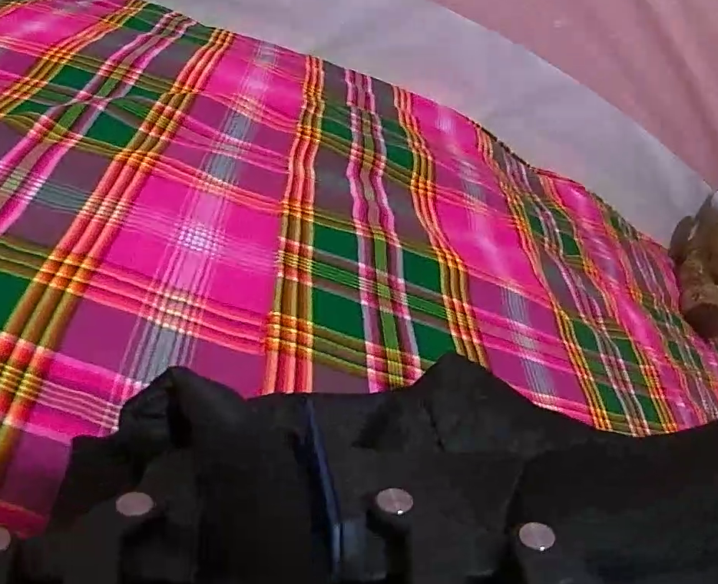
- Depth ordering question: the spot at [148, 152] in front of the spot at [154, 227] relative to the camera? Reply YES or NO.
- NO.
- In this image, is the spot at [197, 1] over 40 cm away from the camera? Reply YES or NO.
- YES.
- What's the distance to the spot at [514, 151] from the camera position? Answer in a sentence.
- The range from the camera to the spot at [514, 151] is 75.9 cm.
